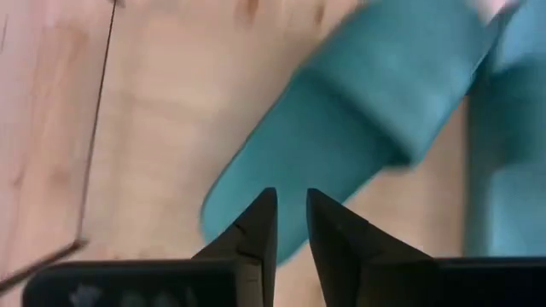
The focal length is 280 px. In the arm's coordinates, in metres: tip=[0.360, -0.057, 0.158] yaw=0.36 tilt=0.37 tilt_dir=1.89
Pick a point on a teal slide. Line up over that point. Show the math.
Teal slide: at (387, 51)
Spot straight below the gripper: (285, 180)
Offset right in the picture ≈ 0.060 m
Offset up in the picture ≈ 0.079 m
Picture right, in the arm's axes = (cos(yaw), sin(yaw)) = (cos(0.36), sin(0.36)) = (0.936, 0.352)
Picture up, in the arm's axes = (-sin(yaw), cos(yaw)) = (-0.352, 0.936)
Move = offset right × picture right + offset up × picture up = 0.060 × (0.936, 0.352) + 0.079 × (-0.352, 0.936) = (0.028, 0.095) m
Goal = tip + move = (0.360, -0.057) + (0.028, 0.095) = (0.388, 0.038) m
Length of the move = √(0.028² + 0.095²) = 0.099 m
Lined up before moving (within 0.02 m)? 0.099 ≥ 0.02, so no
